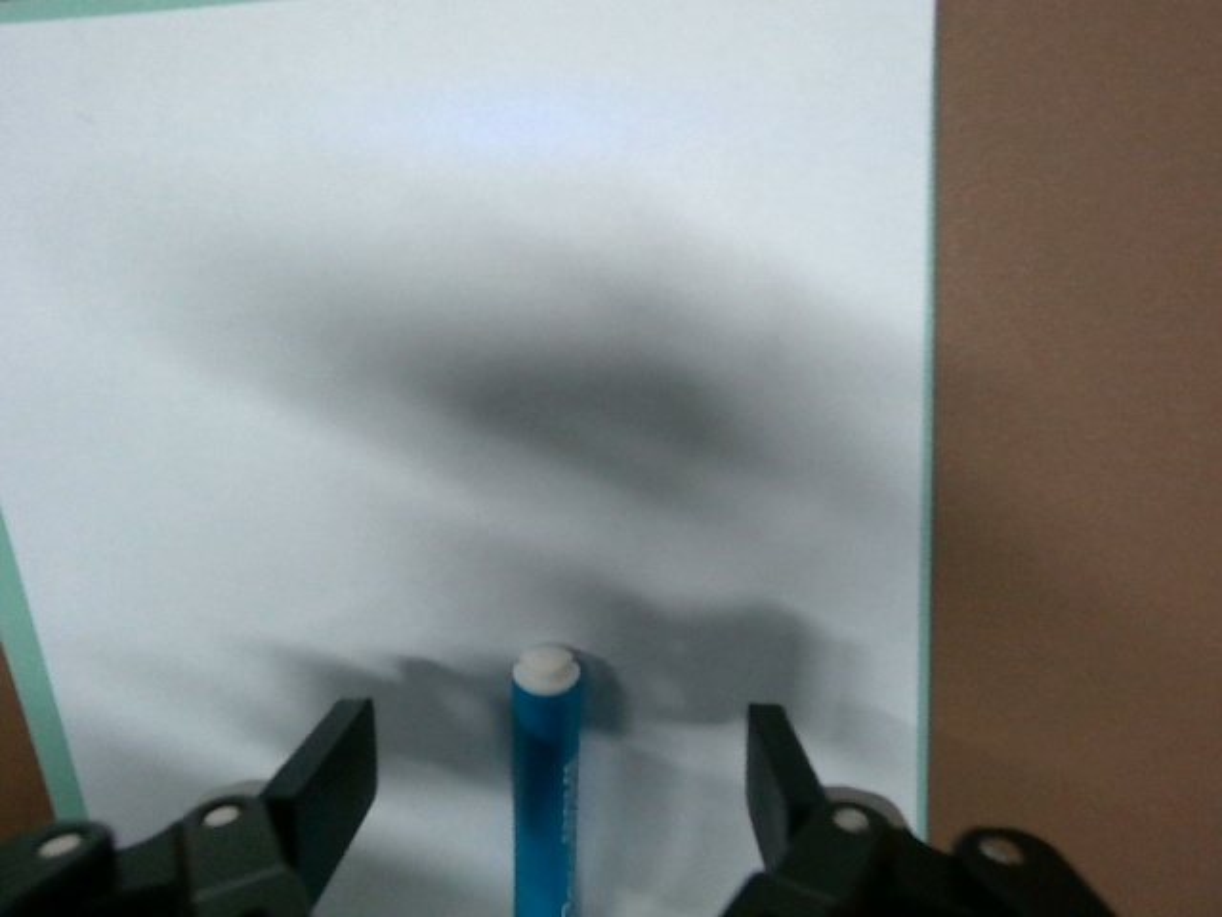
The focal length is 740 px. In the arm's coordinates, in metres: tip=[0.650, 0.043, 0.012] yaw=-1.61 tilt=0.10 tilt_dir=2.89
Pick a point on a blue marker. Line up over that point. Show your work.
Blue marker: at (548, 784)
Spot straight below the gripper: (567, 728)
Offset right in the picture ≈ -0.004 m
Offset up in the picture ≈ -0.014 m
Picture right, in the arm's axes = (cos(yaw), sin(yaw)) = (cos(-1.61), sin(-1.61)) = (-0.039, -0.999)
Picture up, in the arm's axes = (-sin(yaw), cos(yaw)) = (0.999, -0.039)
Move = offset right × picture right + offset up × picture up = -0.004 × (-0.039, -0.999) + (-0.014) × (0.999, -0.039) = (-0.014, 0.005) m
New position = tip + move = (0.650, 0.043) + (-0.014, 0.005) = (0.636, 0.048) m
Distance to move = √((-0.014)² + 0.005²) = 0.015 m
Lined up to begin with (within 0.02 m)? 0.015 < 0.02, so yes
